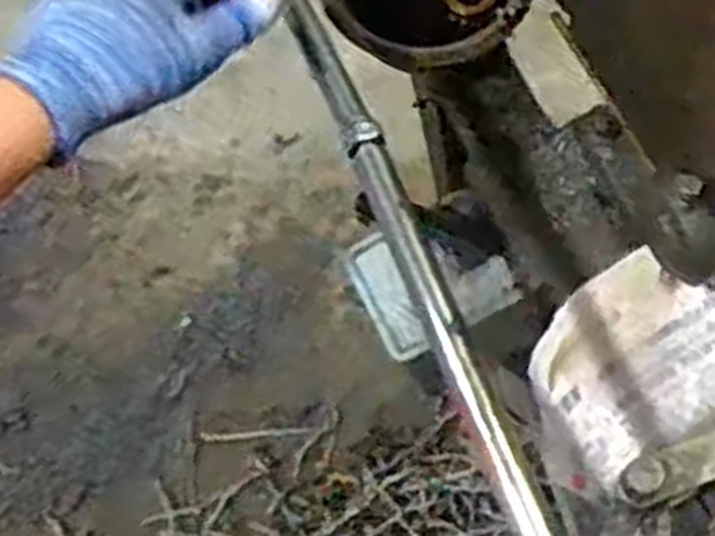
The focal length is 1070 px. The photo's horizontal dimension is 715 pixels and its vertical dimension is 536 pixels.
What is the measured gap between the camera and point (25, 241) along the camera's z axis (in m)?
1.497

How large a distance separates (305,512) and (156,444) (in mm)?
205

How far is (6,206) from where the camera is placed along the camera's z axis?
4.865ft

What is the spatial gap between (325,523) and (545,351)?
687 millimetres

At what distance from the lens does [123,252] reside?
1.521 metres

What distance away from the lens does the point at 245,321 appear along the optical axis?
4.739ft

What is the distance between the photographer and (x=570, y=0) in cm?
54.6

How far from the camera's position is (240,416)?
1394 mm

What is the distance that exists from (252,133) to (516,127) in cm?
92.2

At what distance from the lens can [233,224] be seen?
1.491 m

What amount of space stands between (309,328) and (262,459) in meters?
0.168

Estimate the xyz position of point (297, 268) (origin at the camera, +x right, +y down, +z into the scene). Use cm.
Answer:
(-6.8, -0.3, 145.3)

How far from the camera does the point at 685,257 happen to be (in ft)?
1.677

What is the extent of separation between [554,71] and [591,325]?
0.166 meters

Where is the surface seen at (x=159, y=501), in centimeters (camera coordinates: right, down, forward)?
(-21.1, 26.1, 135.6)

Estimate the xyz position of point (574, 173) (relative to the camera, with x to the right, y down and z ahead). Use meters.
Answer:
(0.138, -0.059, 0.664)

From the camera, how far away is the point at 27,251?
1503mm
